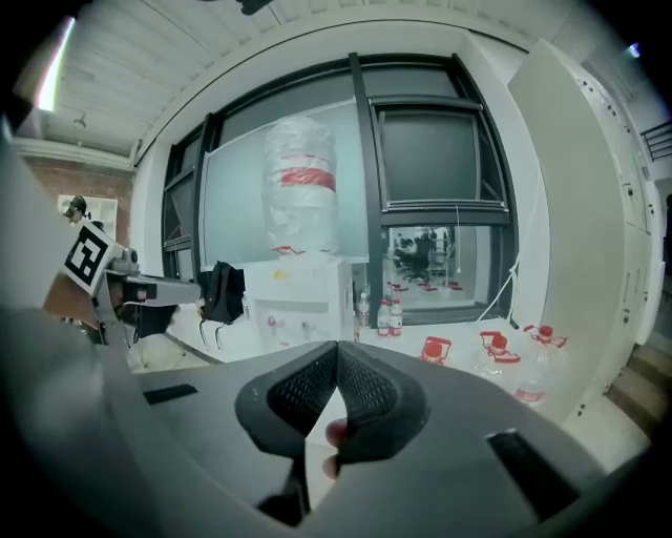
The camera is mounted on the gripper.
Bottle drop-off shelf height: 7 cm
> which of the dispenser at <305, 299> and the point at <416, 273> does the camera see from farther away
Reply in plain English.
Of the dispenser at <305, 299> and the point at <416, 273>, the one farther from the camera is the point at <416, 273>.
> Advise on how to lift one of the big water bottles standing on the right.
Grip it by the red handle at its top and keep it upright as you lift.
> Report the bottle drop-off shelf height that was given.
The given bottle drop-off shelf height is 7 cm.
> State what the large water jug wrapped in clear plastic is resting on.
The large wrapped water jug is on top of the white water dispenser.
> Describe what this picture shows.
A fisheye view past a dark gripper shows a white room with a water dispenser in front of a black-framed window, a black bag beside it, and plastic water bottles with red caps or handles to the right.
